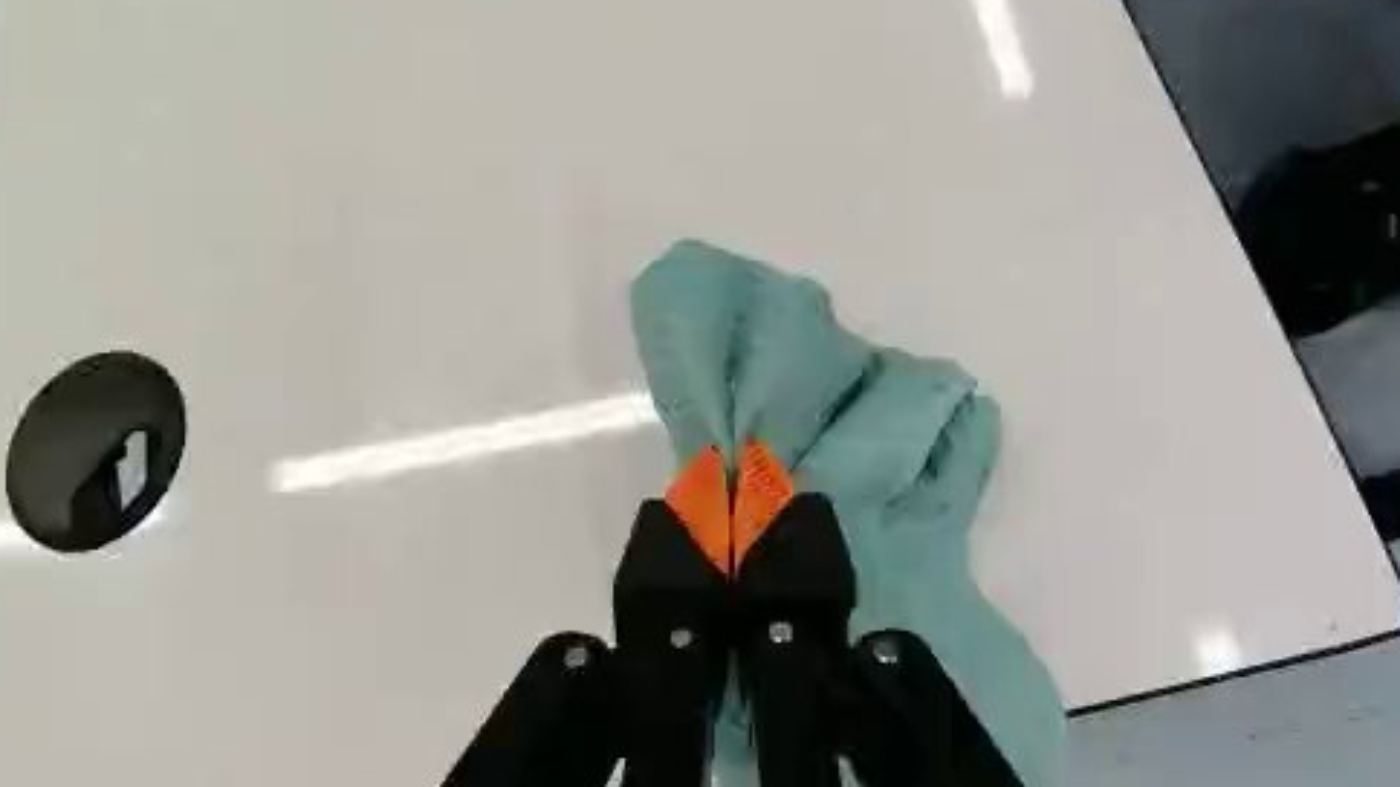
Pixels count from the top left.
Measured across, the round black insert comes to eighty-two millimetres.
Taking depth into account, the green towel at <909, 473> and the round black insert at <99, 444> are three hundred twenty-seven millimetres apart.
